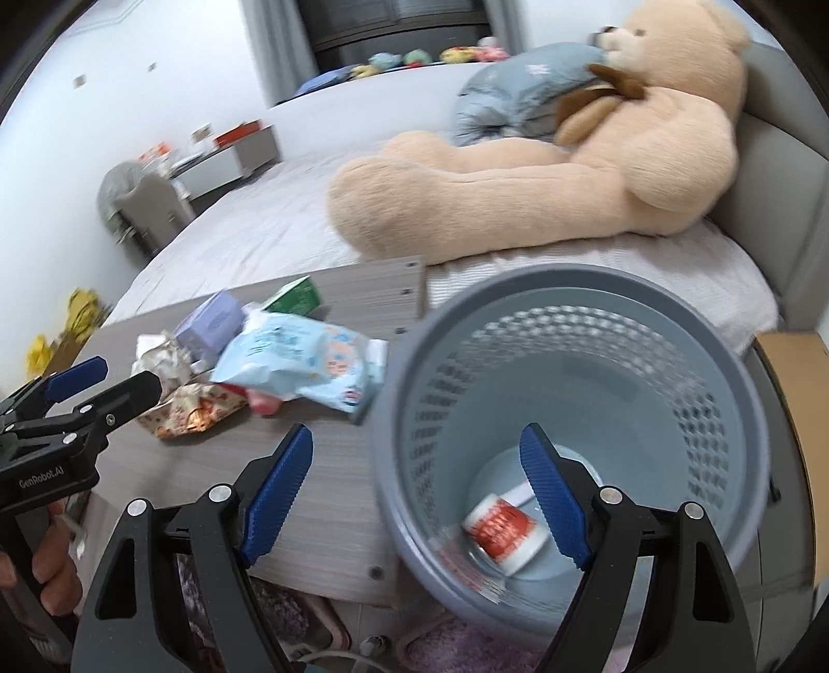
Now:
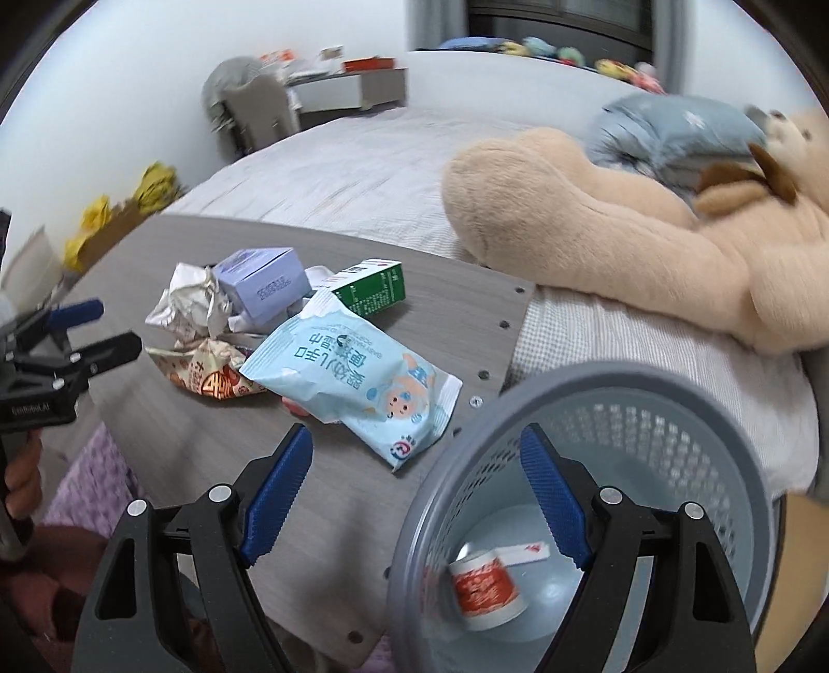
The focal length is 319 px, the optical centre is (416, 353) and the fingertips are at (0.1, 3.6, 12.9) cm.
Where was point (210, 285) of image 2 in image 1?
[169, 344]
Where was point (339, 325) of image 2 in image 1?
[273, 324]
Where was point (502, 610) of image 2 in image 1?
[528, 542]
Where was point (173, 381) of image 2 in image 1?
[161, 436]
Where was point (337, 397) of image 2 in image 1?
[286, 371]
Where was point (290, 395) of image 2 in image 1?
[252, 384]
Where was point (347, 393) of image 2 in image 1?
[293, 366]
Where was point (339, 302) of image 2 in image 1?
[269, 313]
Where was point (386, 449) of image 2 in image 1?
[338, 400]
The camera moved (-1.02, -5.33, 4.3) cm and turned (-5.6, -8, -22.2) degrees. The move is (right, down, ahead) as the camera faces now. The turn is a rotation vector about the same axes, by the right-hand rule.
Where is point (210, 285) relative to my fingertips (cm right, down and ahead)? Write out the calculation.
Match in image 1: (169, 344)
Lens distortion: too large to triangulate
Depth ≈ 18.6 cm
Right of the camera ≈ -14.4 cm
Down from the camera ≈ -4.8 cm
Offset = (right, down, depth) - fingertips = (-14.4, -4.8, 18.6) - (0.1, 3.6, 12.9) = (-14.5, -8.4, 5.7) cm
Is that point where the fingertips would close? no
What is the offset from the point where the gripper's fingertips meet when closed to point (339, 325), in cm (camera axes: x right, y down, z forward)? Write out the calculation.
Match in image 1: (273, 324)
Lens distortion: too large to triangulate
Depth ≈ 15.8 cm
Right of the camera = (x - centre x) × depth / focal length = (339 - 416) × 15.8 / 319 = -3.8 cm
Down from the camera = (y - centre y) × depth / focal length = (325 - 353) × 15.8 / 319 = -1.4 cm
Offset = (right, down, depth) - fingertips = (-3.8, -1.4, 15.8) - (0.1, 3.6, 12.9) = (-3.9, -5.0, 2.9) cm
Is that point where the fingertips would close? no
